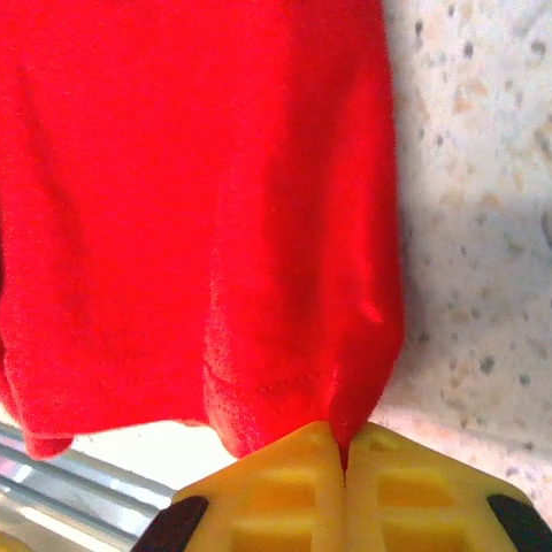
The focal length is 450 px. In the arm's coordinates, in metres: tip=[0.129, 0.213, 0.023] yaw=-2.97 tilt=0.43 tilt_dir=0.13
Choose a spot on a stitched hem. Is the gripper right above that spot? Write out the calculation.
Stitched hem: pixel (281, 385)
Spot straight below the gripper: (373, 401)
Gap right in the image ~ -0.013 m
Gap up in the image ~ 0.012 m
Image right, in the arm's axes = (cos(yaw), sin(yaw)) = (cos(-2.97), sin(-2.97)) = (-0.985, -0.171)
Image up, in the arm's axes = (-sin(yaw), cos(yaw)) = (0.171, -0.985)
Move = gap right * image right + gap up * image up = -0.013 * (-0.985, -0.171) + 0.012 * (0.171, -0.985) = (0.015, -0.010) m
New position = tip + move = (0.129, 0.213) + (0.015, -0.010) = (0.144, 0.203) m
Length of the move = sqrt(0.015**2 + (-0.010)**2) = 0.018 m
Lined up (within 0.02 m)? 0.018 < 0.02, so yes
